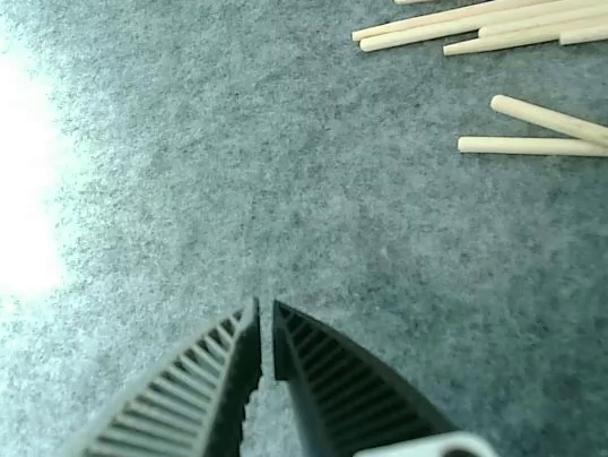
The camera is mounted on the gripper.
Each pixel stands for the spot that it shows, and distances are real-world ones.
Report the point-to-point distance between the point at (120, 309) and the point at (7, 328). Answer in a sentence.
That's roughly 2.1 in.

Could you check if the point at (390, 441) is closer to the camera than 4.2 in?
Yes.

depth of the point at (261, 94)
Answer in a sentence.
It's 8.8 in away.

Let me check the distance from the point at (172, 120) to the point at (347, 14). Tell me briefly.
Roughly 3.6 in.

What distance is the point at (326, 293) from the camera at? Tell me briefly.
Roughly 7.0 in from the viewpoint.

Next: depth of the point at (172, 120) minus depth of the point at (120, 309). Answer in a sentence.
The point at (172, 120) is 1.3 in farther back.

